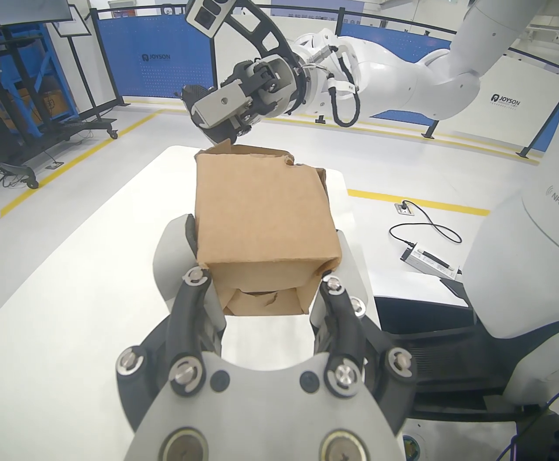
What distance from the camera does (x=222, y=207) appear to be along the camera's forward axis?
0.376 ft

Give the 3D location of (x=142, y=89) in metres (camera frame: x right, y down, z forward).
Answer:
(-1.788, -2.083, 2.860)

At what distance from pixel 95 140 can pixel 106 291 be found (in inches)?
101.91

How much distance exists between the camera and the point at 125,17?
223.5cm

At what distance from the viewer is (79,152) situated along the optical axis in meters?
1.902

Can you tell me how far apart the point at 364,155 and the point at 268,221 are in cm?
246.9

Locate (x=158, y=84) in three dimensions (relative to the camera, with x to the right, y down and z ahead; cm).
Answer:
(-151.3, -209.8, 279.2)

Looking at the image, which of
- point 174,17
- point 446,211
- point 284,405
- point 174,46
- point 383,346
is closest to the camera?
point 284,405

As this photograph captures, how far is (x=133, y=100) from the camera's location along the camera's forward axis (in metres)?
2.996

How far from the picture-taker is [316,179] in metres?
0.130

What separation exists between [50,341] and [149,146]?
7.418ft

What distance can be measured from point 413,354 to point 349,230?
1.468 ft

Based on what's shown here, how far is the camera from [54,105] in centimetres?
207.3

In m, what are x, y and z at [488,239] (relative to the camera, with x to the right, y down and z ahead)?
(0.351, 0.008, 0.308)

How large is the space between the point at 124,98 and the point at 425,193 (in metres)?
4.082

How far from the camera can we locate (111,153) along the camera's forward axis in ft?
6.257

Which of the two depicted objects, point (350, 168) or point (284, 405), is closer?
point (284, 405)

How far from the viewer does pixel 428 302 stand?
622 millimetres

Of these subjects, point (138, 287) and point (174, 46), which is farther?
point (174, 46)

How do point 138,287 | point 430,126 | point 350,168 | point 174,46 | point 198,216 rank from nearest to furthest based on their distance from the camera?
1. point 198,216
2. point 138,287
3. point 350,168
4. point 174,46
5. point 430,126

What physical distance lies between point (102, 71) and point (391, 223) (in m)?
3.948

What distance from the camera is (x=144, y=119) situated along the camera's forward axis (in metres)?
2.609

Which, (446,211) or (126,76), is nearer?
(446,211)
